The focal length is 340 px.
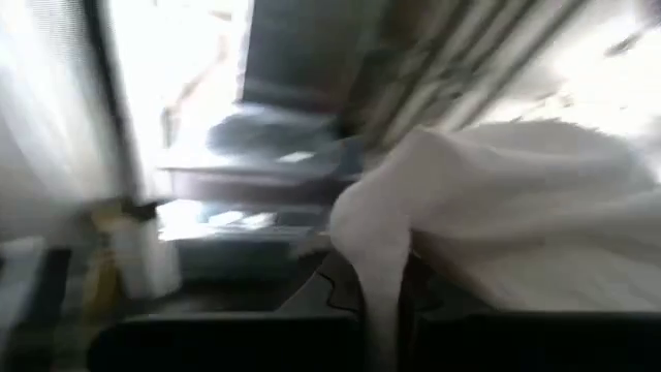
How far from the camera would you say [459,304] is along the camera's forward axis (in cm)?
6.1

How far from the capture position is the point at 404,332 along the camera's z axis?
0.067m

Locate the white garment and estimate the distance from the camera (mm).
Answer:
[374, 271], 80 mm

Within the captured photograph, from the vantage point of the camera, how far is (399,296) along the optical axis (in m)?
0.069

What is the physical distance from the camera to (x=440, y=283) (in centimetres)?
7.0

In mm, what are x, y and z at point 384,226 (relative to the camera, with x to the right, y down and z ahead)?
(14, 11, 91)

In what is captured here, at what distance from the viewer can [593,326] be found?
0.035 meters

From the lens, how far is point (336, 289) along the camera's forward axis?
2.62 inches

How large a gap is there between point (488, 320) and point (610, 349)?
12 millimetres

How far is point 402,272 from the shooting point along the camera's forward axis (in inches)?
2.94

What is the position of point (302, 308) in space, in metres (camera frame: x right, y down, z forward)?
(-0.006, 0.021, 0.058)

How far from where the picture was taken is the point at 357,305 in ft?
0.199

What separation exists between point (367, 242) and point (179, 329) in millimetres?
63
